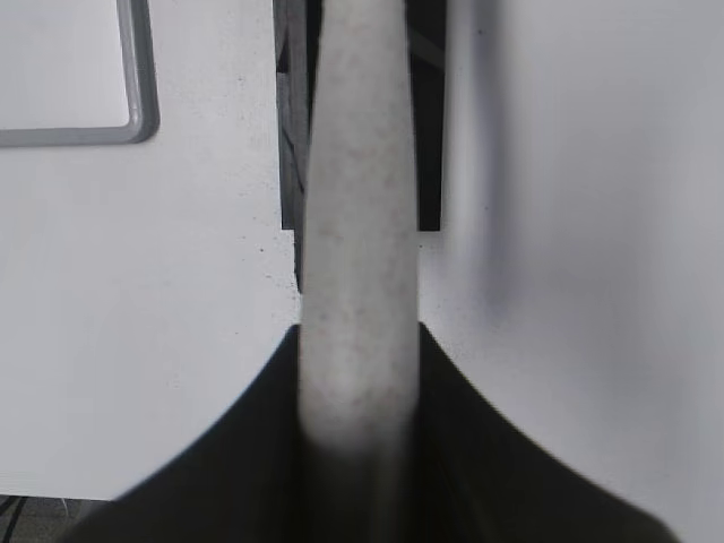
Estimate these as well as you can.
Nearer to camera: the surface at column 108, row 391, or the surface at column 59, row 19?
The surface at column 59, row 19.
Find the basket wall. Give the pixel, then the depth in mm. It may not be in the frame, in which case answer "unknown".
unknown
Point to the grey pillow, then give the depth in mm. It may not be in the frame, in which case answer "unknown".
unknown
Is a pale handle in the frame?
Yep.
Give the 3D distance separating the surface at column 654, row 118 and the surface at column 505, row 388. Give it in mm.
~150mm.
